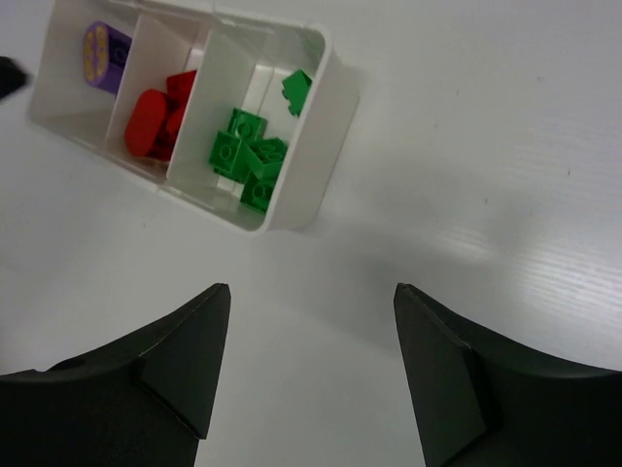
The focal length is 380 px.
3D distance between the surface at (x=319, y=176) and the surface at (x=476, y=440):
9.7 inches
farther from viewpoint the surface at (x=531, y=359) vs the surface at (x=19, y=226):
the surface at (x=19, y=226)
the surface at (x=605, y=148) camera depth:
9.7 inches
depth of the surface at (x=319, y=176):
12.0 inches
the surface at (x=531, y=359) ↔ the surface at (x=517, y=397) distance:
0.7 inches
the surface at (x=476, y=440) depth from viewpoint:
3.0 inches
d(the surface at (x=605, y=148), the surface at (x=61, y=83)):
18.6 inches
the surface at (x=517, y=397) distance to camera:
2.4 inches
